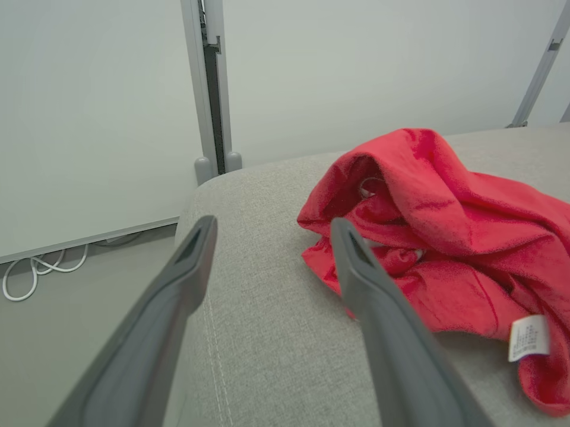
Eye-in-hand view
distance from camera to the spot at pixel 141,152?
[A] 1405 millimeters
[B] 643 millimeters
[B] 643 millimeters
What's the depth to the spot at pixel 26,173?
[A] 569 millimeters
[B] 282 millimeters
[A] 569 millimeters
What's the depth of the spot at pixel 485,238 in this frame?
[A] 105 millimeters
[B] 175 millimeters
[B] 175 millimeters
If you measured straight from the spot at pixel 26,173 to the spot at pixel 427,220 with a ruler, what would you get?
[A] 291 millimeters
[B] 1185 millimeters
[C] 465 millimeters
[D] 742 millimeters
[D] 742 millimeters
